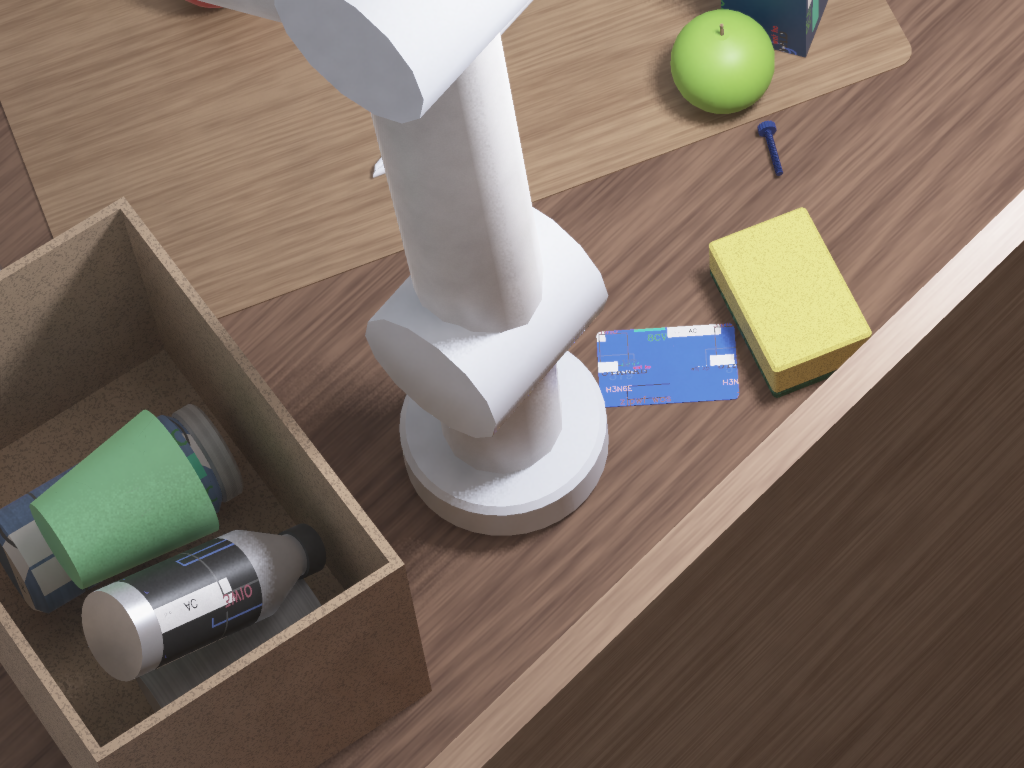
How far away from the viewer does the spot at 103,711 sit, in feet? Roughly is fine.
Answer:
In this image, the depth of the spot at 103,711 is roughly 7ft.
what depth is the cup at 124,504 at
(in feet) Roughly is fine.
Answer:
From the lens, the cup at 124,504 is about 7ft away.
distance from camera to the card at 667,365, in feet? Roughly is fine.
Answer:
The image puts the card at 667,365 at a depth of 7ft.
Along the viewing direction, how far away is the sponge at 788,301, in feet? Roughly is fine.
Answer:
From the viewpoint of this photo, the sponge at 788,301 is 7ft away.
